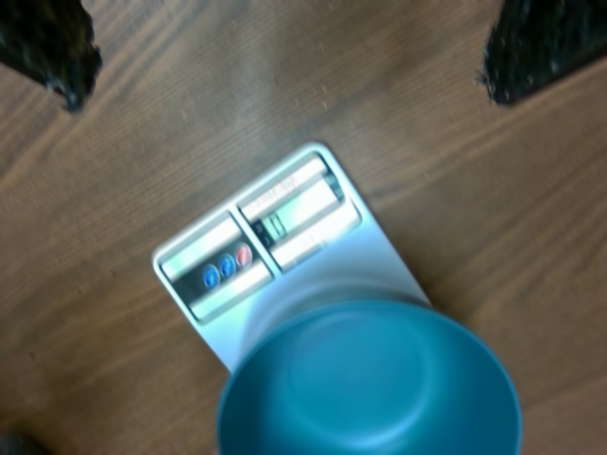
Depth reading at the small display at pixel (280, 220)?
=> 28.2 cm
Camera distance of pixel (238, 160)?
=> 28.9 cm
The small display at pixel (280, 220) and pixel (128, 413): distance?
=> 22.0 cm
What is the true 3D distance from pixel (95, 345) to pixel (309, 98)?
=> 25.7 cm
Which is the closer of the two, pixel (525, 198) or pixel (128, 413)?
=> pixel (525, 198)
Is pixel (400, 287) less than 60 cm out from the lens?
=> yes
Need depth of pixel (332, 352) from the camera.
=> 28.4 cm
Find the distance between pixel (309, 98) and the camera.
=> 28.0 cm
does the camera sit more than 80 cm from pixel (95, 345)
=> no
